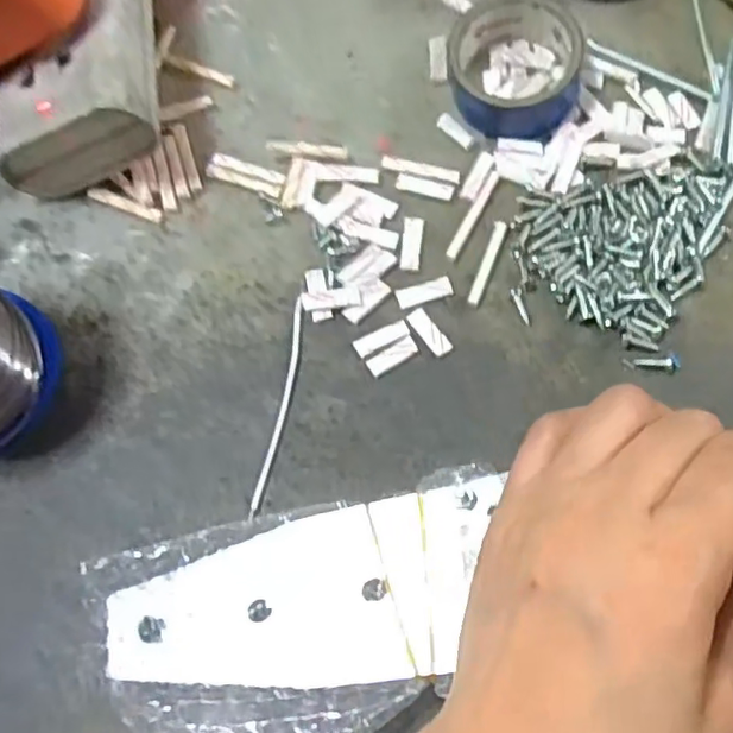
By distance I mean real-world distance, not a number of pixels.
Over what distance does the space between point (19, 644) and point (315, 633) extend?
0.105m

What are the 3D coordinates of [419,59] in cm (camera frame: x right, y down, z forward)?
(2.8, -12.2, 33.1)

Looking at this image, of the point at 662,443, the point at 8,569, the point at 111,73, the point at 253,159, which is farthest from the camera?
the point at 253,159

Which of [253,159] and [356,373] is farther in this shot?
[253,159]

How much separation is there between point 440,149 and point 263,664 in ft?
0.689

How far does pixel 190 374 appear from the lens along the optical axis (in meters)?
0.283

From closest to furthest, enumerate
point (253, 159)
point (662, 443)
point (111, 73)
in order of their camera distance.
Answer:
1. point (662, 443)
2. point (111, 73)
3. point (253, 159)

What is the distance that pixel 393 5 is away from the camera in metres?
0.346

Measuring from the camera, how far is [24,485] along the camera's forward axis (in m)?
0.272

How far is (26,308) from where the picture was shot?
29.8 cm

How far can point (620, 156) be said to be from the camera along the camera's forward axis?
294mm

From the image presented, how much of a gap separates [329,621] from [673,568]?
0.117 meters

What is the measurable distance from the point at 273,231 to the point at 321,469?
0.101 meters

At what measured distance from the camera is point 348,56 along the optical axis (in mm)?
338

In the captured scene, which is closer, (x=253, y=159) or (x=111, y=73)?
(x=111, y=73)

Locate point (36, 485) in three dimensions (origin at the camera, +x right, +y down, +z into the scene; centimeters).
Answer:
(-11.3, 4.6, 27.3)

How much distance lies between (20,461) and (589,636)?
0.220 meters

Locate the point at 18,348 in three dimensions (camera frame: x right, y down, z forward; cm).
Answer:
(-11.7, -0.1, 28.1)

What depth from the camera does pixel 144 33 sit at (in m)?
0.313

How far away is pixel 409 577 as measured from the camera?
212 mm

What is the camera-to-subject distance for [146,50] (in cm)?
30.6

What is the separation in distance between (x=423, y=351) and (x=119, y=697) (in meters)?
0.155

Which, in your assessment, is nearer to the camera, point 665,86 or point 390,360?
point 390,360
